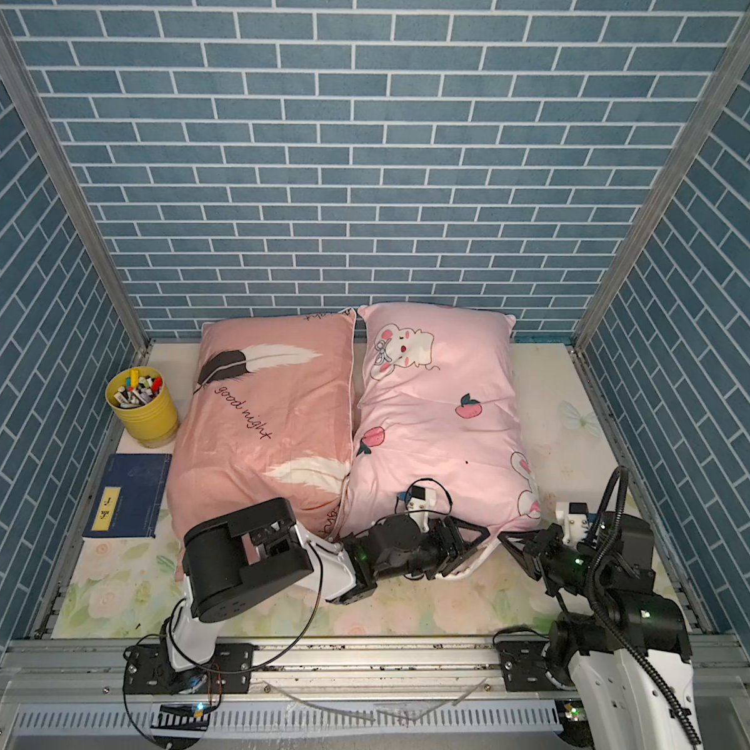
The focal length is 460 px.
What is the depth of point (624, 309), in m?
1.09
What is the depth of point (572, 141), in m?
0.88
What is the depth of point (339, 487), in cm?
88.5
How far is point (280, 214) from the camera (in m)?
0.99
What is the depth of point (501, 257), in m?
1.08
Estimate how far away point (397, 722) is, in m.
0.71
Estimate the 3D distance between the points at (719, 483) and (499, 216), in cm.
65.5
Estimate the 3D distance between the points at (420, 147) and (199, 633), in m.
0.89
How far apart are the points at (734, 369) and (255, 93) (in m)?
0.95
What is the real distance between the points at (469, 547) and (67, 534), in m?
0.80
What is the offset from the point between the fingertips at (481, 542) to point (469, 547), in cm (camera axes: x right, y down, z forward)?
-3.8, -1.3, -6.1
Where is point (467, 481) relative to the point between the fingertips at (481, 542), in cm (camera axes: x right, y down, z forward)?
-1.1, -9.3, 5.1
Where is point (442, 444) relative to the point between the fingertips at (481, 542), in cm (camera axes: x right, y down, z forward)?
-4.8, -15.5, 9.2
